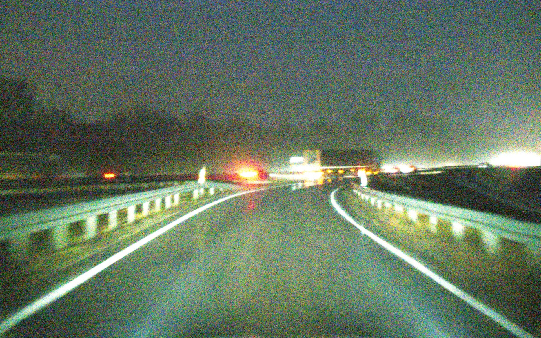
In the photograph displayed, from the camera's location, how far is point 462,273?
6789 mm

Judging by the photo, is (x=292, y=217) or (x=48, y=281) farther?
(x=292, y=217)

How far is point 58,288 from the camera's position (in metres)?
5.64

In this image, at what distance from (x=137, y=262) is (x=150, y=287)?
60.4 inches

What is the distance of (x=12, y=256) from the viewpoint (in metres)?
7.48

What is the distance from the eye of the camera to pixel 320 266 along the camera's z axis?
7.09 m

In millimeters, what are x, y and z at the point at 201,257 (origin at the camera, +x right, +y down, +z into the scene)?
(-1229, 1456, 7654)

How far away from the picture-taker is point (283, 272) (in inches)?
264

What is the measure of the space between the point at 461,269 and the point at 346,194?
1627 cm

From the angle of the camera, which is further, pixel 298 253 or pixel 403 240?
pixel 403 240

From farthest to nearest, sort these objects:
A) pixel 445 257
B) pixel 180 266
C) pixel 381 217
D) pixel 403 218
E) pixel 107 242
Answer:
pixel 381 217, pixel 403 218, pixel 107 242, pixel 445 257, pixel 180 266

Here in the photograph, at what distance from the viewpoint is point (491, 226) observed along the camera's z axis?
25.1 ft

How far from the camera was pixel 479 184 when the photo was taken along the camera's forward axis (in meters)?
30.4

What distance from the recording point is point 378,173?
20.0 metres

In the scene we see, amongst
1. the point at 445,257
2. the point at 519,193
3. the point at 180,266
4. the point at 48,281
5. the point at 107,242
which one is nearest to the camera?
the point at 48,281

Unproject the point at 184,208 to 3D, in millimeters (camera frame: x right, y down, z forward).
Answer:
(-3157, 1428, 15982)

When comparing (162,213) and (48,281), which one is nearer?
(48,281)

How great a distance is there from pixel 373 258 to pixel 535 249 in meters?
2.65

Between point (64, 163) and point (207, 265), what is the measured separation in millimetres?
57745

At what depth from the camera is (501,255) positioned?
267 inches

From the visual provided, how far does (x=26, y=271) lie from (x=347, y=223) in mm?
8427

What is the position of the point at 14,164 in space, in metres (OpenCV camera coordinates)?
(-31.21, -0.23, 54.43)

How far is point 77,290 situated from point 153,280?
95cm
